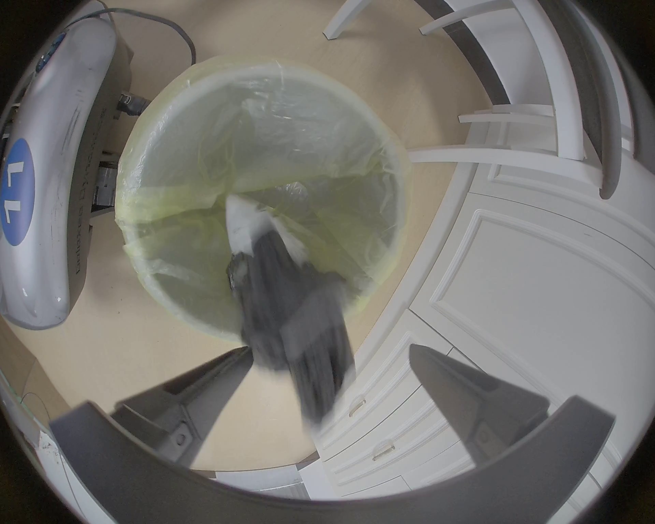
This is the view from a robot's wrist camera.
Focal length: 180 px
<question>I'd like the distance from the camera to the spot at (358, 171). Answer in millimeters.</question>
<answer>156 millimeters.</answer>
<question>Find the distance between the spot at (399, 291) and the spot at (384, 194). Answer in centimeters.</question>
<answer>It comes to 48.3 centimeters.</answer>
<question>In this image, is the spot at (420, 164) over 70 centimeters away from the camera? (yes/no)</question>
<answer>No.</answer>
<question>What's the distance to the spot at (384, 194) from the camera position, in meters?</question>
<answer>It's roughly 0.152 meters from the lens.</answer>
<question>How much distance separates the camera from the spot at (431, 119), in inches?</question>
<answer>14.8 inches, roughly.</answer>
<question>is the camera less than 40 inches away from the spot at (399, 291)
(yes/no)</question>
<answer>Yes.</answer>
